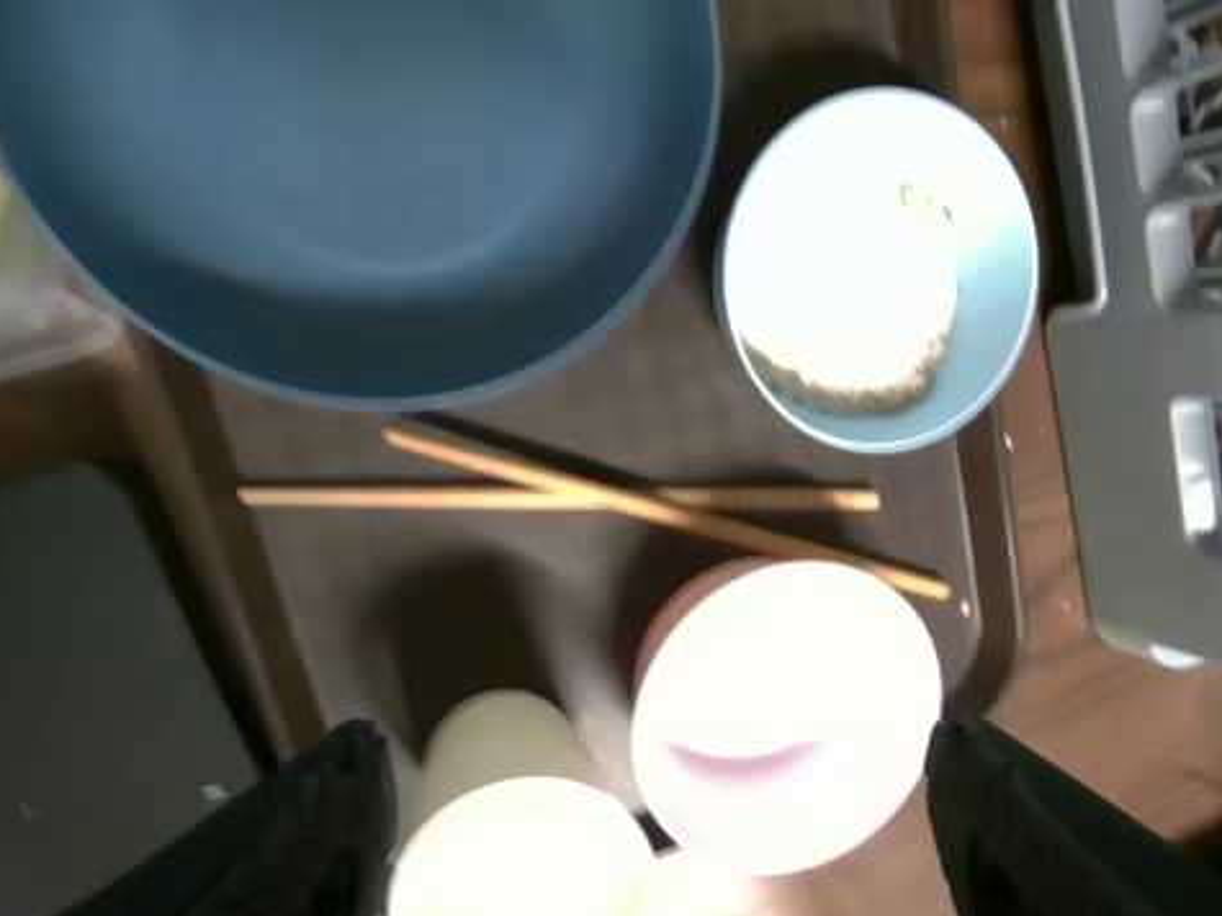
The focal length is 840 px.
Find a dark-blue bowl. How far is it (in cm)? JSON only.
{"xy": [371, 189], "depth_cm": 28.0}
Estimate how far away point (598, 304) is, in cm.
26.8
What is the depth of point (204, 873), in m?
0.06
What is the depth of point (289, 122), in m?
0.27
